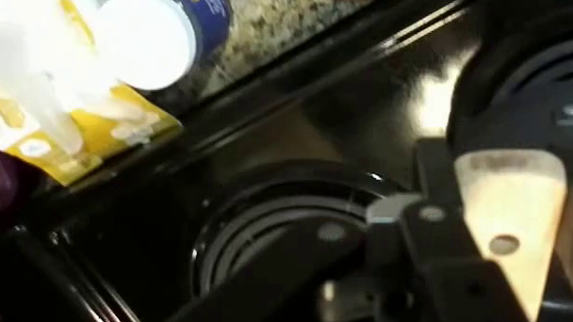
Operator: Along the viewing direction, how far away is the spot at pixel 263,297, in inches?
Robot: The camera is 4.1 in from the spot at pixel 263,297.
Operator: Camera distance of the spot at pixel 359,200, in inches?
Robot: Around 19.1 in.
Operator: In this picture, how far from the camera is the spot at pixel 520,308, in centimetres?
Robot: Its depth is about 9.2 cm.
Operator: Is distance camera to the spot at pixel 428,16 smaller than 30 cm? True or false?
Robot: false
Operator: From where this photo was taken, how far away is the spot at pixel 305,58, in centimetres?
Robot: Looks like 45.5 cm.
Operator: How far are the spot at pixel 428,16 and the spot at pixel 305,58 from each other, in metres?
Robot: It's about 0.086 m.
